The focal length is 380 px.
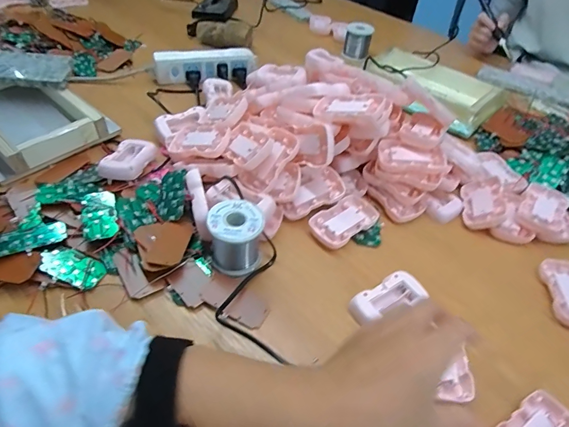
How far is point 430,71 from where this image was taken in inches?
30.88

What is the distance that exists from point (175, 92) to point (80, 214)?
351mm

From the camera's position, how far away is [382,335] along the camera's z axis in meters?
0.245

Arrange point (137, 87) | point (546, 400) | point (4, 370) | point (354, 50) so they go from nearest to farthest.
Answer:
1. point (4, 370)
2. point (546, 400)
3. point (137, 87)
4. point (354, 50)

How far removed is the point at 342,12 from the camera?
3.680ft

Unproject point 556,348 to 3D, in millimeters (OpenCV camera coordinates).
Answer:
(299, 148, 420)

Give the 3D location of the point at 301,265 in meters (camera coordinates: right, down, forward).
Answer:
(0.020, 0.063, 0.459)

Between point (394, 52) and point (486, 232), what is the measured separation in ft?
1.597

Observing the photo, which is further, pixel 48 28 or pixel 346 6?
pixel 346 6

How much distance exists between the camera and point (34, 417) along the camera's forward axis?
17.6 cm

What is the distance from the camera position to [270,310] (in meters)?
0.412

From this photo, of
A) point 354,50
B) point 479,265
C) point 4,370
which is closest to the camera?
point 4,370

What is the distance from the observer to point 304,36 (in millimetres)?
1046

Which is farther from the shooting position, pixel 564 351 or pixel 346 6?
pixel 346 6

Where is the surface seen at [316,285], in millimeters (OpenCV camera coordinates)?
(37, 83, 441)

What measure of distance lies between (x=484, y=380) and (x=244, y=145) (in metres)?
0.379

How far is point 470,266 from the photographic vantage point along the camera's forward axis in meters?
0.491

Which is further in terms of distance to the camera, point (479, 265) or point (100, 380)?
point (479, 265)

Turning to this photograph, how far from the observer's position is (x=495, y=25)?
85.3 centimetres

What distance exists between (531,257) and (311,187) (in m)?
0.298

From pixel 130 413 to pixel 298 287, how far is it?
264mm

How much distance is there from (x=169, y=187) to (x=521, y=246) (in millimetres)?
467

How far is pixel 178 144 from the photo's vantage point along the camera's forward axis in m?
0.539
